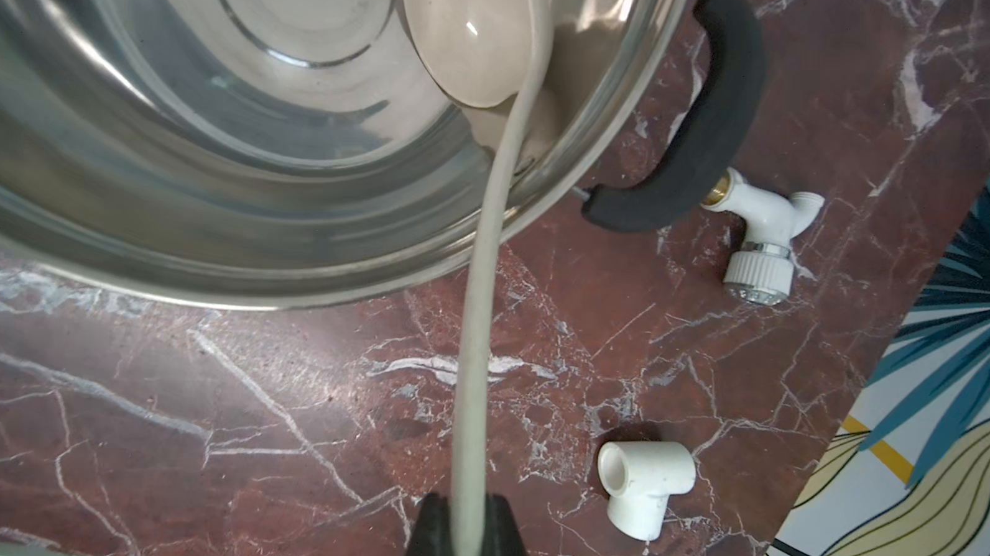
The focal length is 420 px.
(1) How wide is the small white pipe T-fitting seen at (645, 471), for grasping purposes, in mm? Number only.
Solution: 60
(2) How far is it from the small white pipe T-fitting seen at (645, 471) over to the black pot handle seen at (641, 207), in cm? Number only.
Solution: 21.9
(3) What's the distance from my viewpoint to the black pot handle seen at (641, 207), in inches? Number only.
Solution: 5.6
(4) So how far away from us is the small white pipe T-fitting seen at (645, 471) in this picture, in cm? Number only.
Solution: 29.1
